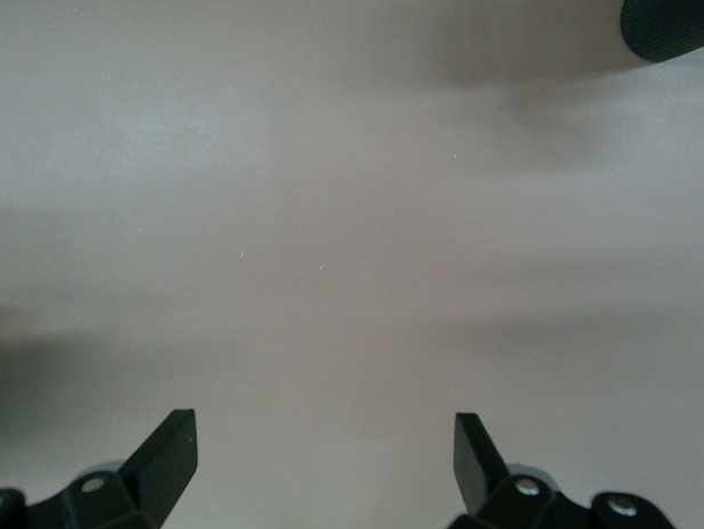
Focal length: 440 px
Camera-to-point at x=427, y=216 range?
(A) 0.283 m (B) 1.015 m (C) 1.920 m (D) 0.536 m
D

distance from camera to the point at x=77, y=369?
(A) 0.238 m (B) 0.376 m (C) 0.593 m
C

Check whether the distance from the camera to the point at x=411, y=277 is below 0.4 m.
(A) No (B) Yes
A

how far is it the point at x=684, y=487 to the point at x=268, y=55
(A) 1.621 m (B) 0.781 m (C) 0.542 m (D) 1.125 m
B

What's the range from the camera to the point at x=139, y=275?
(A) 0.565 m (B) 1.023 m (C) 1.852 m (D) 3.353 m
A

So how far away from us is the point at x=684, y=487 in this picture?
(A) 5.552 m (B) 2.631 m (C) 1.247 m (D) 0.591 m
D

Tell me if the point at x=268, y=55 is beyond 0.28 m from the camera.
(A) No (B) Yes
B

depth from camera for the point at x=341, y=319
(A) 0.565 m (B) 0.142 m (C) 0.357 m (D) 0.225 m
A

